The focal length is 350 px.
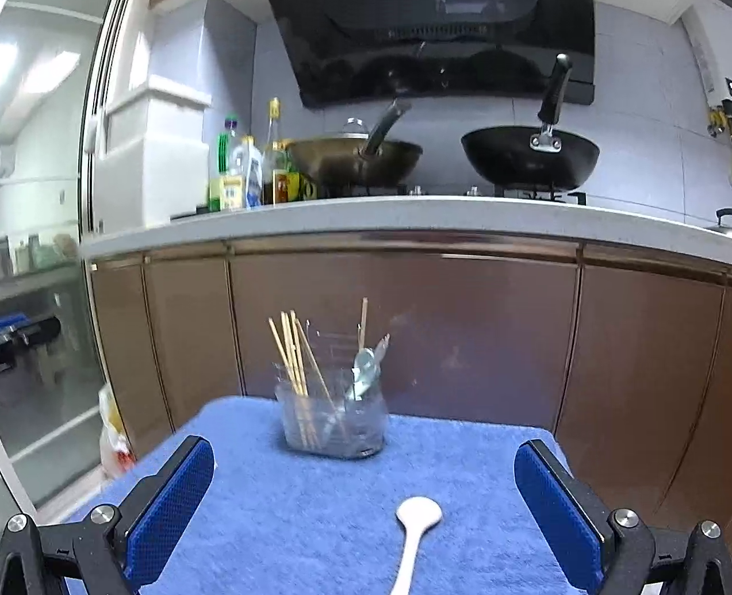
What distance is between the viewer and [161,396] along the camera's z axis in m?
0.727

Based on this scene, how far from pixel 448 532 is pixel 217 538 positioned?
0.245m

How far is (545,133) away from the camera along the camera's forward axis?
53.1cm

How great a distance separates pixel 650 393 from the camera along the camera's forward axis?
41.4cm

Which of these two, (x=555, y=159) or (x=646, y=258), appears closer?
(x=646, y=258)

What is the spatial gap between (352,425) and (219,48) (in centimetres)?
118.2

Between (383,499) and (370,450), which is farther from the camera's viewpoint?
(370,450)

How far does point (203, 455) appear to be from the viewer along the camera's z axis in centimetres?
9.5

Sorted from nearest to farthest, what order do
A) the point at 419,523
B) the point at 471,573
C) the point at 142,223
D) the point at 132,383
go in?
the point at 471,573, the point at 419,523, the point at 142,223, the point at 132,383

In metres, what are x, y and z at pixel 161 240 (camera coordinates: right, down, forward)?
(-0.407, -0.125, 0.620)

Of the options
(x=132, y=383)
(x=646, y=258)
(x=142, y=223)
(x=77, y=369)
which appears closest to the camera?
(x=646, y=258)

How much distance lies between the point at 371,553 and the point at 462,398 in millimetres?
290

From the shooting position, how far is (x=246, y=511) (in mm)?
333

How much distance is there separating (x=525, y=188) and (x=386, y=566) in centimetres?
70.9

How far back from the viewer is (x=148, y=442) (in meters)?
0.797

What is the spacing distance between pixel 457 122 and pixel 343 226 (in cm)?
67.6

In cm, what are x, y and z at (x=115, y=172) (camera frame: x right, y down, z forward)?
(-58.6, -31.4, 64.8)

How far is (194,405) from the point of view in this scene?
0.693 m

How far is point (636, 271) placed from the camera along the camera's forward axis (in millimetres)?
397

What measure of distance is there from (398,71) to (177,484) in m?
1.072

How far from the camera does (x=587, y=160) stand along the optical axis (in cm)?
56.7

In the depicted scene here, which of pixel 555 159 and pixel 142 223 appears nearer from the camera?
pixel 555 159

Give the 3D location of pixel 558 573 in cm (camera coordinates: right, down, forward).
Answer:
(18.5, 25.2, 21.9)
